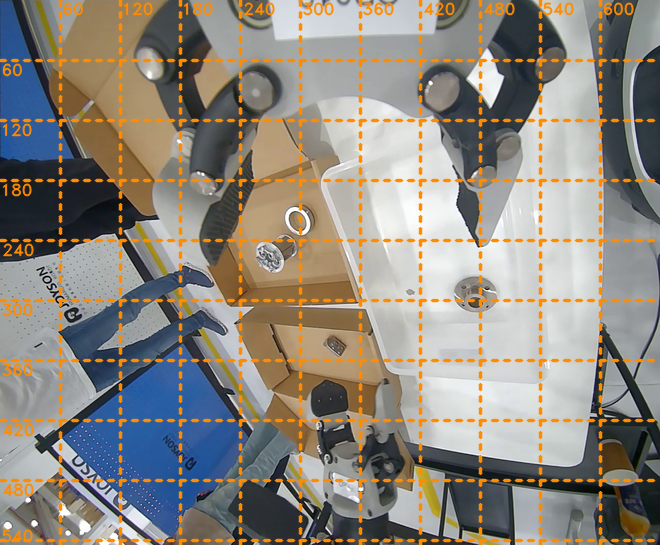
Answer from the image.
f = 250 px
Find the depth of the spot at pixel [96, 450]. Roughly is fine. The depth is 1345 millimetres.
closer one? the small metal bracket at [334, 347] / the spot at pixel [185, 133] The nearer one is the spot at pixel [185, 133].
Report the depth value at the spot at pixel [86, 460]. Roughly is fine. I'd estimate 1298 millimetres.
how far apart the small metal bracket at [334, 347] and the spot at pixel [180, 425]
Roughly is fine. Around 1994 millimetres, point to point.
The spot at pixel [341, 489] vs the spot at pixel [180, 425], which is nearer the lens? The closer one is the spot at pixel [341, 489].
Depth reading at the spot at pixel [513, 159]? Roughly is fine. 78 millimetres from the camera.
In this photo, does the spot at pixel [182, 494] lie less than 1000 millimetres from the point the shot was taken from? no
